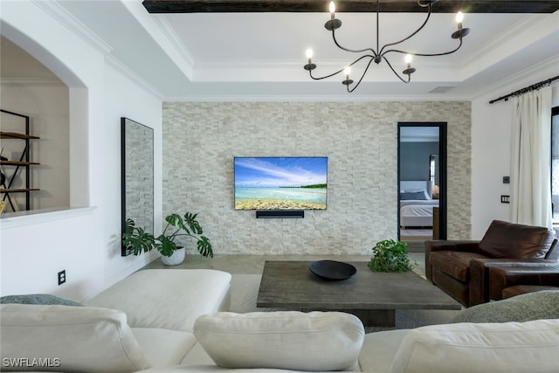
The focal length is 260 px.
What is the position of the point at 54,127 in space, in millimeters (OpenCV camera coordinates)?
(-2801, -740, 3250)

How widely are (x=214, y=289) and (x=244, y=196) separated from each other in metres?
2.46

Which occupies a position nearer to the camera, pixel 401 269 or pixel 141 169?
pixel 401 269

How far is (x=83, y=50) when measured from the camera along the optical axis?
8.02 ft

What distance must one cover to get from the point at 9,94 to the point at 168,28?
7.56 feet

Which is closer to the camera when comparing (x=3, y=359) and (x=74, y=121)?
(x=3, y=359)

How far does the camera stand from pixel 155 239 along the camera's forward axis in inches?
143

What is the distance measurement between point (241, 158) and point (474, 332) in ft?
12.5

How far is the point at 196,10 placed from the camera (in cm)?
236

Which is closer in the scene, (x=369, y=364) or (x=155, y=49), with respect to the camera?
(x=369, y=364)

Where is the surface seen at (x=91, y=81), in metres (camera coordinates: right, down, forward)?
(-1.83, -1.02, 2.54)

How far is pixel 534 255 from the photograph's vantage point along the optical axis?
2.51 metres

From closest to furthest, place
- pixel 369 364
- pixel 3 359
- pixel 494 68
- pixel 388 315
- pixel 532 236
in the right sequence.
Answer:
pixel 3 359 → pixel 369 364 → pixel 388 315 → pixel 532 236 → pixel 494 68

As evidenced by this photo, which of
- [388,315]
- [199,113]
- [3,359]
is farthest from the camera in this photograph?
[199,113]

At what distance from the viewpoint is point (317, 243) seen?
437 centimetres

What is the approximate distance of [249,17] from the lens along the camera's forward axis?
2635mm

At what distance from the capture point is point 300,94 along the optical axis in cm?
421

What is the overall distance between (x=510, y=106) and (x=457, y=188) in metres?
1.38

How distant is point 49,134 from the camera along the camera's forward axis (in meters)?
3.26

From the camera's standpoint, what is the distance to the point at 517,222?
131 inches

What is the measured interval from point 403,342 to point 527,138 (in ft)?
12.7

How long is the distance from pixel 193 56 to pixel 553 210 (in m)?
4.95

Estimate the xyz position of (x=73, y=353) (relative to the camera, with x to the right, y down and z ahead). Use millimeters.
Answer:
(-601, 487, 762)
